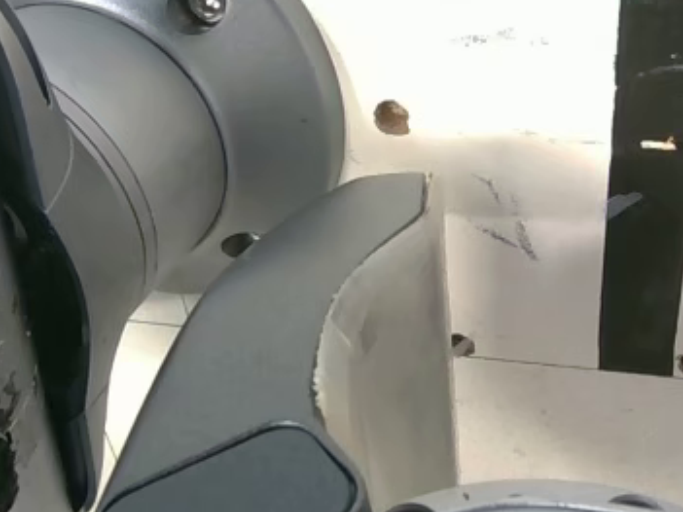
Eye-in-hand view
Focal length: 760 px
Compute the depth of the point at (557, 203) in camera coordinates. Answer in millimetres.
185 millimetres
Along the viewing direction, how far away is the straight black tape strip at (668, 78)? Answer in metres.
0.160 metres
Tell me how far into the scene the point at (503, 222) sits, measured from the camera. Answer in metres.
0.193 metres
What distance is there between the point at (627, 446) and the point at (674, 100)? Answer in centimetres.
11.0 centimetres
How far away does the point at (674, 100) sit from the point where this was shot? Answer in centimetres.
16.2 centimetres
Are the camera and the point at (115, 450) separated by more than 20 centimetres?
Yes
